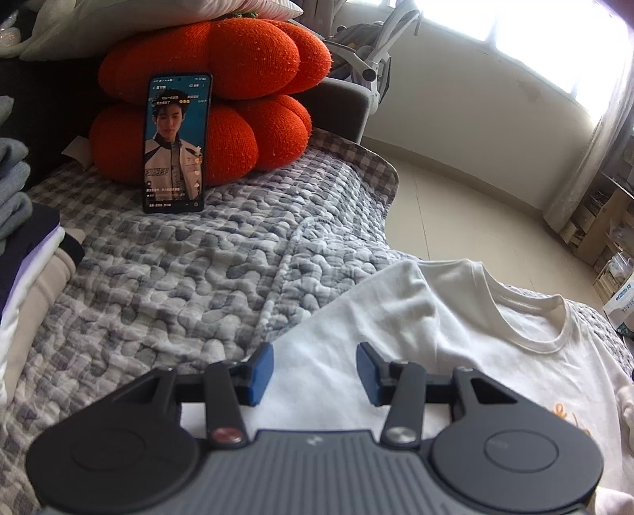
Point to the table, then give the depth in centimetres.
I'd need a view that shows the table, and this one doesn't.
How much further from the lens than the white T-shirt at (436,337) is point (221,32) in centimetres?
roughly 5.1 centimetres
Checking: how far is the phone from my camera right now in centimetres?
roughly 27.3 centimetres
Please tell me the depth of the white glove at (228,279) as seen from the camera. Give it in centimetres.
I can't tell, because I don't see any white glove.
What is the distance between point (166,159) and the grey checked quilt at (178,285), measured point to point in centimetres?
roughly 15.6 centimetres
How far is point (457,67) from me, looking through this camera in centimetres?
roughly 142.3 centimetres
